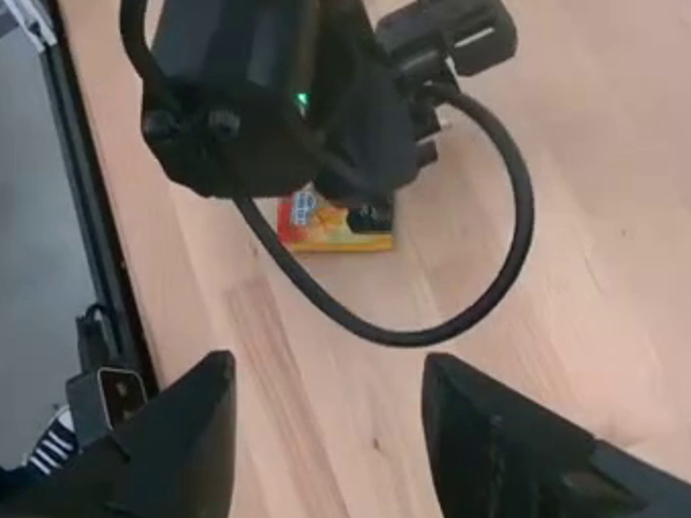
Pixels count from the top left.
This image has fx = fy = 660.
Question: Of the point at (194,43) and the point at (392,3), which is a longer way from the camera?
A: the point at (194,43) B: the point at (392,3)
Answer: B

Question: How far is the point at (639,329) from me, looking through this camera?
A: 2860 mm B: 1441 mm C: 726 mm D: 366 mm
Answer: D

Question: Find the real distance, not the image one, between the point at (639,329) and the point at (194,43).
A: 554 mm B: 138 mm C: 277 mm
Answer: C

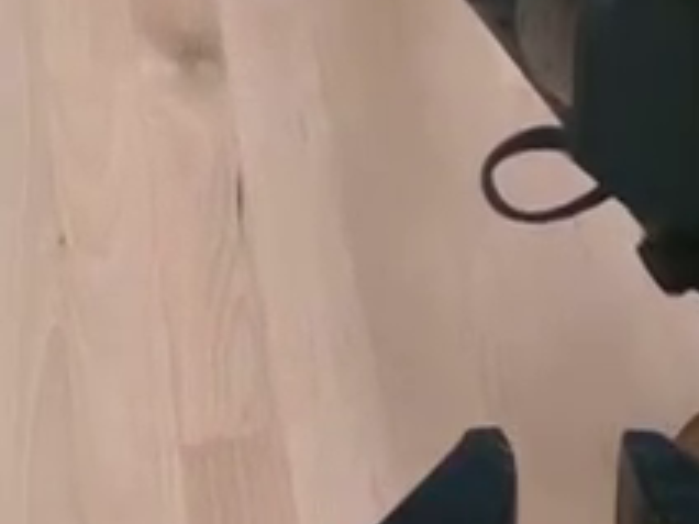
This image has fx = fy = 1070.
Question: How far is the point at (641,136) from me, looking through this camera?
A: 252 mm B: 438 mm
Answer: A

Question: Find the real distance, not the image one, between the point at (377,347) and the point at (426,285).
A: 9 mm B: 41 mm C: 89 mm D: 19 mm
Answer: B

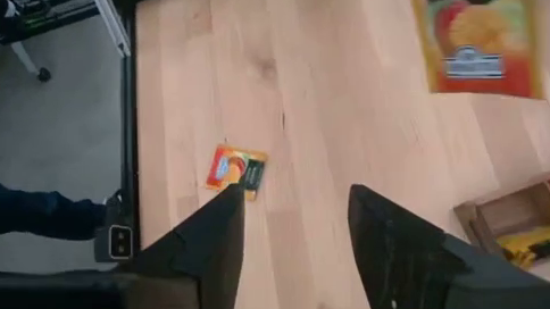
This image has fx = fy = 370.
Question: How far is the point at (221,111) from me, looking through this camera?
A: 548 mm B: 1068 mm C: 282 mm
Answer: A

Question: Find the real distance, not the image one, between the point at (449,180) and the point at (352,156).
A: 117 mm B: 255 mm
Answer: A

